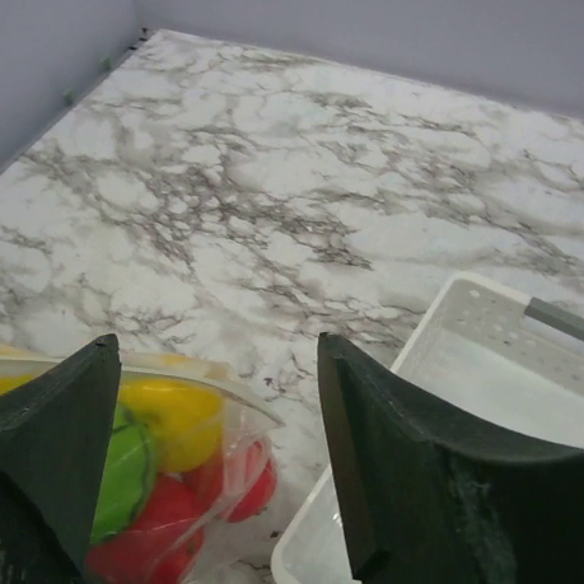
To move the food seen at [181, 412] onto the spot of the grey handle seen at [543, 311] by the shortest path, which way does it go in the image, right or left? Answer in JSON.
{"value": "right"}
Does nudging the grey handle seen at [543, 311] on its right side, as the camera sees it, move it closer or farther, relative to the food seen at [181, 412]? Answer in JSON.
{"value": "closer"}
